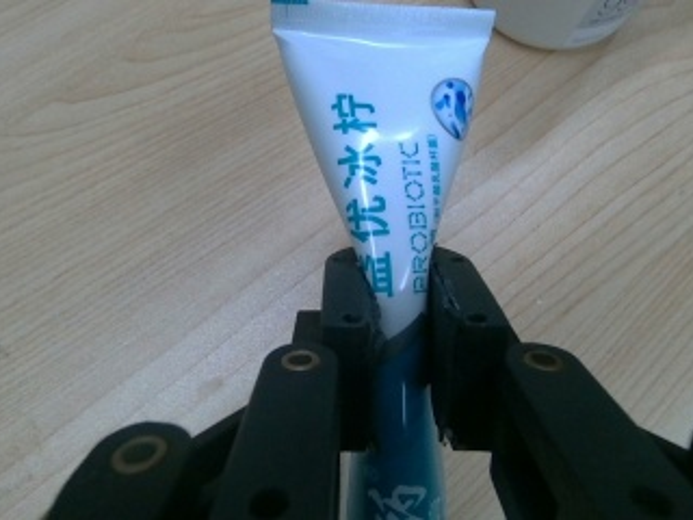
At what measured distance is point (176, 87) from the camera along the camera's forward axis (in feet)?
0.597

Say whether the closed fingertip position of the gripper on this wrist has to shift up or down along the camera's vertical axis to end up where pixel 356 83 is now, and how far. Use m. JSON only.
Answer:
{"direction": "up", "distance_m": 0.038}

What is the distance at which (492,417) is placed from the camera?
79 mm

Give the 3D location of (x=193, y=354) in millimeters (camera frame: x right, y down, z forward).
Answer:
(-52, 32, 161)

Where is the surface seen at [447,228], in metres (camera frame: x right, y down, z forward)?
(0.037, -0.011, 0.172)

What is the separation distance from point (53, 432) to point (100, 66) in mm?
137

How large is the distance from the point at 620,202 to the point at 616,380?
65 mm

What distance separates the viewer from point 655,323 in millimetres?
165

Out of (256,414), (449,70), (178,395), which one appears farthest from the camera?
(178,395)

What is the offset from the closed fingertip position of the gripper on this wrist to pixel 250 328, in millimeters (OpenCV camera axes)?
(-43, 16, 50)

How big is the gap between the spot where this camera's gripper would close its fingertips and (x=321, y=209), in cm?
6.7

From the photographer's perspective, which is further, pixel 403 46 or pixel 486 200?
pixel 486 200

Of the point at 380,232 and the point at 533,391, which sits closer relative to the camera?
the point at 533,391

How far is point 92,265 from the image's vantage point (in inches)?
6.58

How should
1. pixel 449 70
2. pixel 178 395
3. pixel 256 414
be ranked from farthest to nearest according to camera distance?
pixel 178 395 → pixel 449 70 → pixel 256 414

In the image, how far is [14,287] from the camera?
0.542 feet

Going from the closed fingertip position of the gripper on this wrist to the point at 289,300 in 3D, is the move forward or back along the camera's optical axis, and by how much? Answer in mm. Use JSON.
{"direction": "forward", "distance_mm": 52}

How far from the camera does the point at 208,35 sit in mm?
187

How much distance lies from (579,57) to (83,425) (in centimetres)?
22.8

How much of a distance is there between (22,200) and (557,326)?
0.199 m

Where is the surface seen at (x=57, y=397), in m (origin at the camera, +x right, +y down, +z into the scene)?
(-0.098, 0.047, 0.158)

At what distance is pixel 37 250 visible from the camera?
6.62 inches

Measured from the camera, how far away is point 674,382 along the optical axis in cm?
16.0

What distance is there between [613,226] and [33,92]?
0.743 feet

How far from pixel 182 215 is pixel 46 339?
0.063 m

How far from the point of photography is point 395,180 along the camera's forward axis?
84 millimetres

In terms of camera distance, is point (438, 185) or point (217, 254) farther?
point (217, 254)
